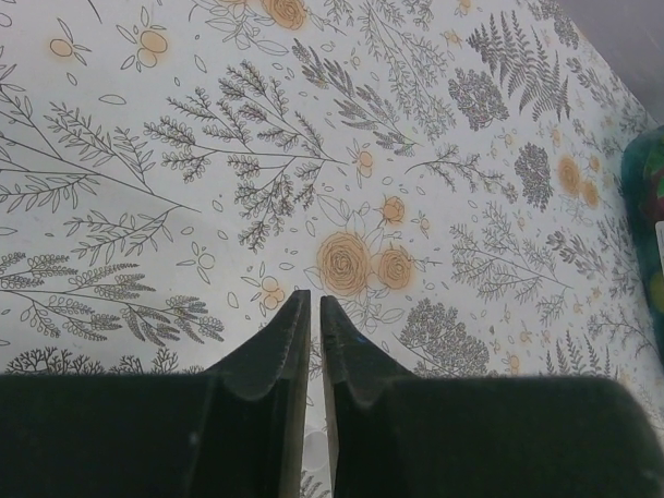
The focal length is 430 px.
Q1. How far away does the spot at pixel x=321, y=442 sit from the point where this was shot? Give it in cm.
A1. 23.7

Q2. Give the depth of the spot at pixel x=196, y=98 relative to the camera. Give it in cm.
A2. 22.1

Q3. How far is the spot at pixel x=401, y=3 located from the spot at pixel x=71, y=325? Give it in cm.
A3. 30.4

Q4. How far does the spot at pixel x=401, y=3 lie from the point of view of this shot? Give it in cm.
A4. 31.8

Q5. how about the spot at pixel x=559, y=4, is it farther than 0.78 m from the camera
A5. no

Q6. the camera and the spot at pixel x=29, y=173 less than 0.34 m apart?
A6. yes

